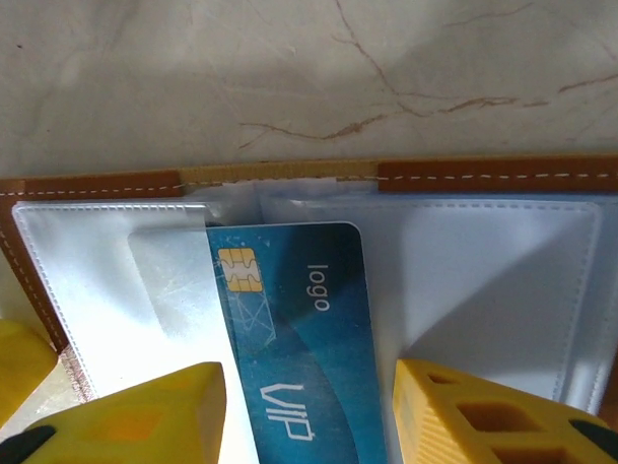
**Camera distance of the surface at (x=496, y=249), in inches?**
3.1 inches

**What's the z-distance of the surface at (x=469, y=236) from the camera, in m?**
0.078 meters

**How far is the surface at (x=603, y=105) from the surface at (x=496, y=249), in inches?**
1.2 inches

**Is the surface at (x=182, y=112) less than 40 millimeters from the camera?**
No

